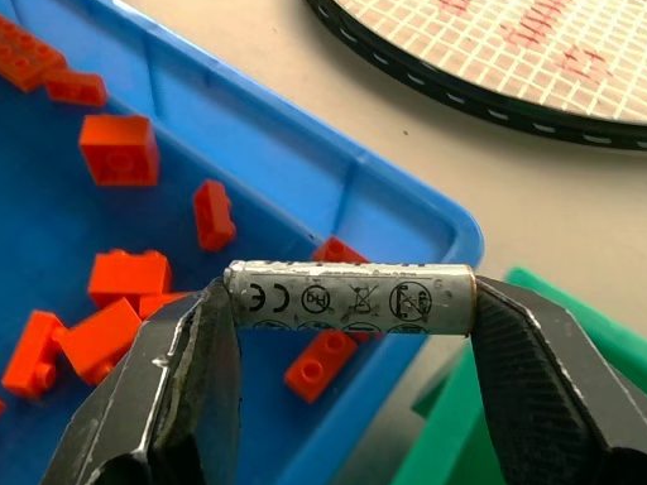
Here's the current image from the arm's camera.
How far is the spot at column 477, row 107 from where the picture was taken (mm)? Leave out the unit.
293
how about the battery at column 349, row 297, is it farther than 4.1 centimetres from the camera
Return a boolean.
true
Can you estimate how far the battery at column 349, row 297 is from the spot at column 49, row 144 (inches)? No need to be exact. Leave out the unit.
8
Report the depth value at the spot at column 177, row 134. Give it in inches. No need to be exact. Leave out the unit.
10
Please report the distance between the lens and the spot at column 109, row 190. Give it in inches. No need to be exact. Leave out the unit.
9
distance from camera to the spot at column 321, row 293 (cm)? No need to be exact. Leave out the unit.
10
